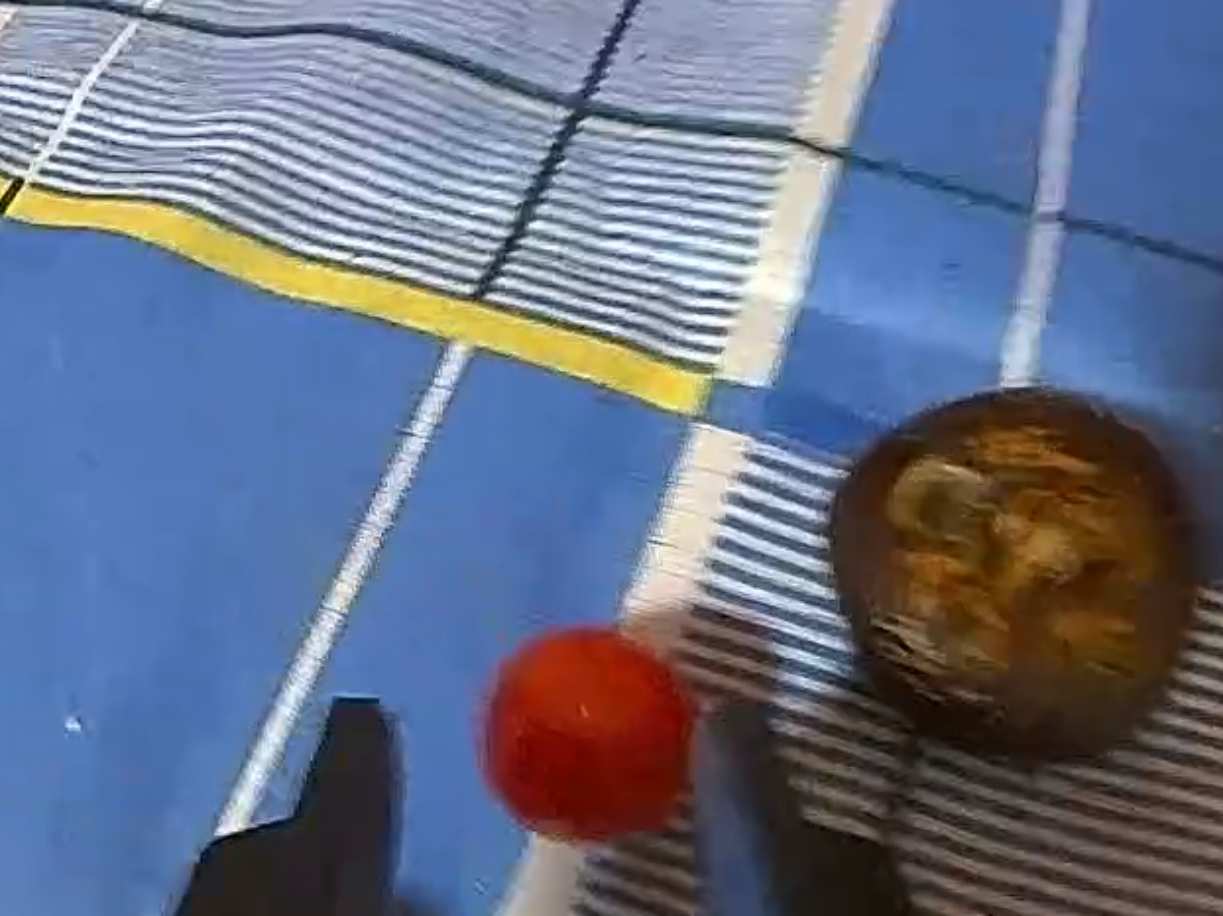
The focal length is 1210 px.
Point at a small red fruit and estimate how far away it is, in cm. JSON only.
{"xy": [590, 732], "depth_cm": 12.7}
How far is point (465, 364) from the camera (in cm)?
17.4
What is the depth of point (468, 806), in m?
0.143
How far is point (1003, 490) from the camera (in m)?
0.134
